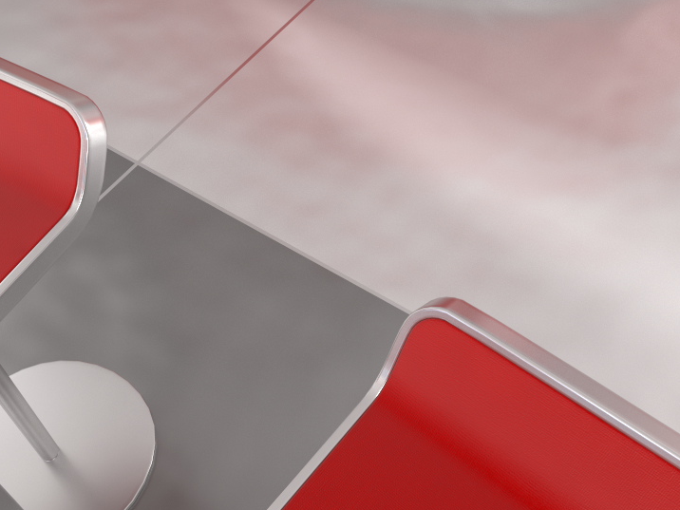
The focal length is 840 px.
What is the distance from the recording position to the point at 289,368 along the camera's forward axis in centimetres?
180

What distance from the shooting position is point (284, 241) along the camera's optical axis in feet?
6.57

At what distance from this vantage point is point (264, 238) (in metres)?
2.01

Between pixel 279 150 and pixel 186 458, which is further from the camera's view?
pixel 279 150

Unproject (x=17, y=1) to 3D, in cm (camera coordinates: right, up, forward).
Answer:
(-96, 75, 253)

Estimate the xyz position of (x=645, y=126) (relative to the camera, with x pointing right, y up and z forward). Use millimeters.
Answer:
(800, 335, 2220)

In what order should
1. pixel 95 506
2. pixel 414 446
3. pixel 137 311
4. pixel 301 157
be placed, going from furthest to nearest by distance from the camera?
pixel 301 157 → pixel 137 311 → pixel 95 506 → pixel 414 446

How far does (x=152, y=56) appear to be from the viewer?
2.39m

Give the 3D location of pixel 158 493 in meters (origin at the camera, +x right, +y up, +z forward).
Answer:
(-0.36, -0.47, 1.64)

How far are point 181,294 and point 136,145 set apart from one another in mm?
491

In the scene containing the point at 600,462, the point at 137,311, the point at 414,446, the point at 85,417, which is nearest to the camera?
the point at 600,462

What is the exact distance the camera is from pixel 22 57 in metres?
2.39

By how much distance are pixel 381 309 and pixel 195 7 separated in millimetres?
1177

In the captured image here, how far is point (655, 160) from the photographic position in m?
2.15

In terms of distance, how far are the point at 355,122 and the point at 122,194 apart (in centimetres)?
63

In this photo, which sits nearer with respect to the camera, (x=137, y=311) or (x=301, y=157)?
(x=137, y=311)

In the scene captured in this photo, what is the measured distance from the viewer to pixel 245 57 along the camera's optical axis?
238cm

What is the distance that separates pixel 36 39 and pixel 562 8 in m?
1.53

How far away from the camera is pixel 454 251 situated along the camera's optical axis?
1.98 metres

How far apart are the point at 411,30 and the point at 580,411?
1811 mm

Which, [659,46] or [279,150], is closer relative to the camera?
[279,150]

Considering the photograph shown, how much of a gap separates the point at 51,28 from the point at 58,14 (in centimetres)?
6

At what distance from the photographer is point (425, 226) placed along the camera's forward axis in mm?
2028
